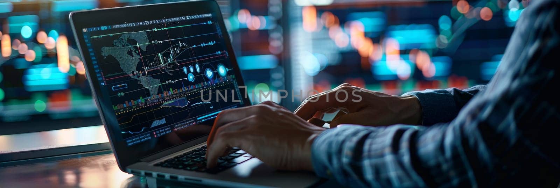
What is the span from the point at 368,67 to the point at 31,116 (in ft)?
7.60

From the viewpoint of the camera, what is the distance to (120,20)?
0.77 metres

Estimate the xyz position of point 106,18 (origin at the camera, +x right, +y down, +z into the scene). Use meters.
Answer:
(-0.30, -0.13, 0.75)

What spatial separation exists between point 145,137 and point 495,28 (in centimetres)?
327

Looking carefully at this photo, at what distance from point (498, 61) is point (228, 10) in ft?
7.12

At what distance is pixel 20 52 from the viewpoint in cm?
249

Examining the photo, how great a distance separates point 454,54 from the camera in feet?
10.9

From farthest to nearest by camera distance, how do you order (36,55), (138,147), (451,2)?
(451,2) > (36,55) > (138,147)

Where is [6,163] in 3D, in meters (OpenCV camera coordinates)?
(-0.50, 0.13, 0.79)

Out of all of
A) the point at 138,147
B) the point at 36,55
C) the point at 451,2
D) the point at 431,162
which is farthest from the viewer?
the point at 451,2

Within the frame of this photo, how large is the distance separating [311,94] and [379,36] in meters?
2.39

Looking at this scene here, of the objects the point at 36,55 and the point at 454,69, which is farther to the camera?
the point at 454,69

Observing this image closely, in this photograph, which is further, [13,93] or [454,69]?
[454,69]

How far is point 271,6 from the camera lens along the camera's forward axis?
3.00m

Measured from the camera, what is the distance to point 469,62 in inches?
133

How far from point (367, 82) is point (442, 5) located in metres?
0.82

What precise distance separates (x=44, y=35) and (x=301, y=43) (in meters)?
1.64

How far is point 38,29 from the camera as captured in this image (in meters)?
2.57

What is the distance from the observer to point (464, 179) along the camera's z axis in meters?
0.47

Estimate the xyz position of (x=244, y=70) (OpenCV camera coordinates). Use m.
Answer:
(-0.26, -0.18, 3.23)

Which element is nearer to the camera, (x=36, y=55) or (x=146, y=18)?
(x=146, y=18)

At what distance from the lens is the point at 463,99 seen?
0.96m

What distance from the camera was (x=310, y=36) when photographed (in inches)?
124
